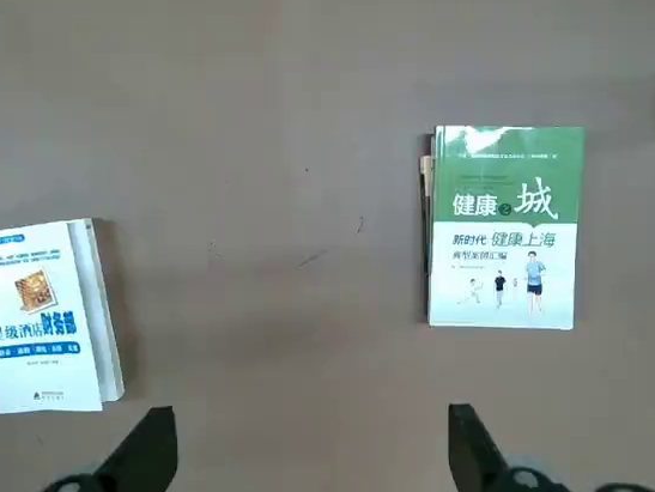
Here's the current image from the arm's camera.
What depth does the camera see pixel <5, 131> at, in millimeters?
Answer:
Estimated at 604 millimeters.
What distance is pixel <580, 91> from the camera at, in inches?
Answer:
It's roughly 22.1 inches from the lens.
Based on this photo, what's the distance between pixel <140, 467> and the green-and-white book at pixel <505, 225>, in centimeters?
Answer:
My estimate is 50.6 centimeters.
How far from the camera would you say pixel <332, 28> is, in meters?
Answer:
Roughly 0.571 meters from the viewpoint.
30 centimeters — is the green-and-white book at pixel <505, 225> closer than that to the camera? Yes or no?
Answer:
no
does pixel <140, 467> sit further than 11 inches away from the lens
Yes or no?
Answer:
no
